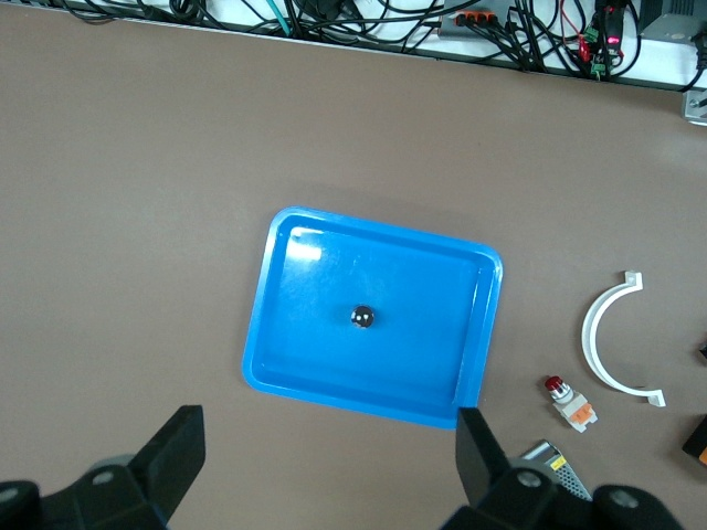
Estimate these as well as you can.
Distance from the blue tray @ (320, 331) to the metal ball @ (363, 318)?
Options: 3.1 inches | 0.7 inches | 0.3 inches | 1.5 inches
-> 3.1 inches
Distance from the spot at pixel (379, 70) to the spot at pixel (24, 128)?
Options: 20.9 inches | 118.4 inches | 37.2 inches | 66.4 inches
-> 20.9 inches
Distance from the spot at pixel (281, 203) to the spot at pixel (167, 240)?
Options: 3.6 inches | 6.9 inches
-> 6.9 inches
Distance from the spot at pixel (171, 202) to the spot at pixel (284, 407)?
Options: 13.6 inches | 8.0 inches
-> 13.6 inches
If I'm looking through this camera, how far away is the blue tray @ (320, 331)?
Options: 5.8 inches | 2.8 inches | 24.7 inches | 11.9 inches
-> 24.7 inches
